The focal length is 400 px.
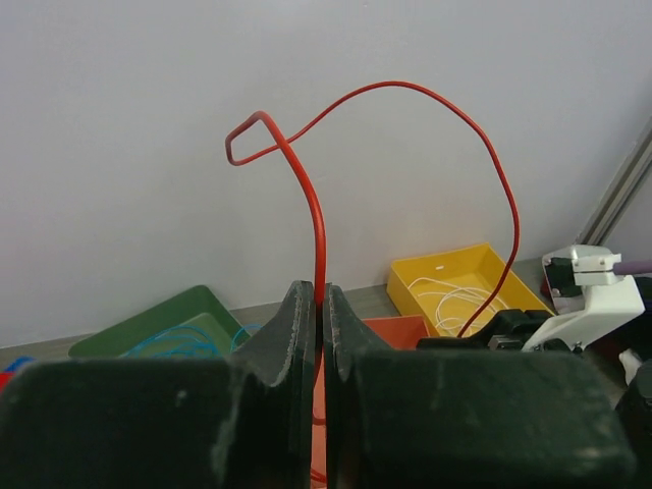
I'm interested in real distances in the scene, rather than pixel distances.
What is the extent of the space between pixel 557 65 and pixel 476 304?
352 millimetres

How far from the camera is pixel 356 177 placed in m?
0.512

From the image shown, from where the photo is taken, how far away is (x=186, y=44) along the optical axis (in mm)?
367

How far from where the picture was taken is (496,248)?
688mm

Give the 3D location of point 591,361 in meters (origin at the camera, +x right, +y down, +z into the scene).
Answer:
(0.379, 0.164, 0.566)

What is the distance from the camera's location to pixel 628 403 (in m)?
0.171

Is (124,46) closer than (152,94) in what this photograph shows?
Yes

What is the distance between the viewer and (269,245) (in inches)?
21.38

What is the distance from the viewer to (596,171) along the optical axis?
0.631m

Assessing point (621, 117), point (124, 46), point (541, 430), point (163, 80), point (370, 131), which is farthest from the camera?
point (621, 117)

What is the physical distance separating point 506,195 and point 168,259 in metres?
0.485

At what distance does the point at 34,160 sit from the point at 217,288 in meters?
0.265

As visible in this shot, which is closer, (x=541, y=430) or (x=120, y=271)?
(x=541, y=430)

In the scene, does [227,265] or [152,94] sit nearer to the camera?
[152,94]

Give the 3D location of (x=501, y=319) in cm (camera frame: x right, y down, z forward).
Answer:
(11.8, 4.9, 26.9)

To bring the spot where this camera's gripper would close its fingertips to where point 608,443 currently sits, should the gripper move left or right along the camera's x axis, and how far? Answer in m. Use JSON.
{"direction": "right", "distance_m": 0.025}

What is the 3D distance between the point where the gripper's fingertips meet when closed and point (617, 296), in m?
0.192

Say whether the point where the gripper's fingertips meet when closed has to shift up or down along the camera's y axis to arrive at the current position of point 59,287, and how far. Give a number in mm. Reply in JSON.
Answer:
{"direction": "down", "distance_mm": 33}

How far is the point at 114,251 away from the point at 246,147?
0.207 meters

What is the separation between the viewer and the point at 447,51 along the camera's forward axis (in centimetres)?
44.0

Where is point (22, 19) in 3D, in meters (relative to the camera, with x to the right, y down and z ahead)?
(-0.249, -0.186, 0.325)

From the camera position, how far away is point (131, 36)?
0.351 m

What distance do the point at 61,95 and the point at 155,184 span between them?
0.390ft

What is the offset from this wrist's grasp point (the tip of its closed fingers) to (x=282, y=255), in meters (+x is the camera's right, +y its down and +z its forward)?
(-0.059, -0.006, 0.413)

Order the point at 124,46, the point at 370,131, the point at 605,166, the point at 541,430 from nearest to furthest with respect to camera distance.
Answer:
the point at 541,430
the point at 124,46
the point at 370,131
the point at 605,166

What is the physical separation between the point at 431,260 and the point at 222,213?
331 mm

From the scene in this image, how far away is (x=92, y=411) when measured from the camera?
31mm
